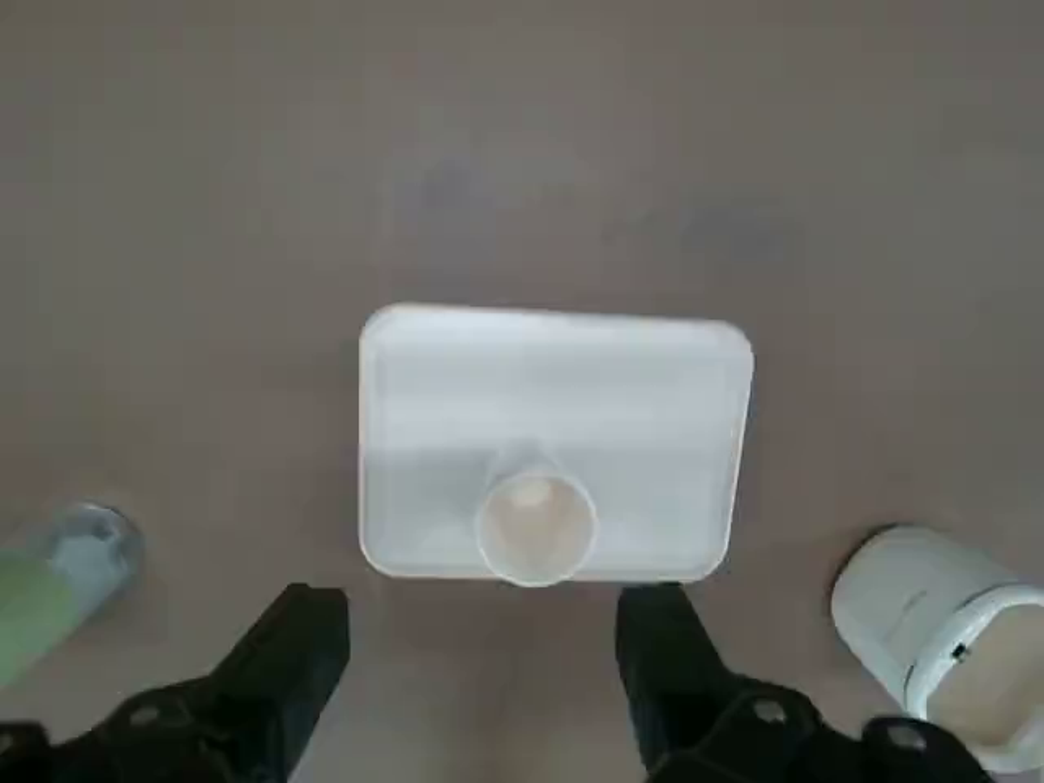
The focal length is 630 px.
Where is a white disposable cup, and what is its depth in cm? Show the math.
Location: (534, 521)
Endpoints: (482, 502), (593, 539)
Apparent span = sqrt((593 - 482)**2 + (539 - 502)**2) = 117 px
Physical span ~ 9.3 cm
Depth = focal length * physical span / apparent span = 630 * 9.3 / 117 = 50.1 cm
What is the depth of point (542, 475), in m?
0.50
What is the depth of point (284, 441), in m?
0.49
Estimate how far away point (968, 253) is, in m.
0.50
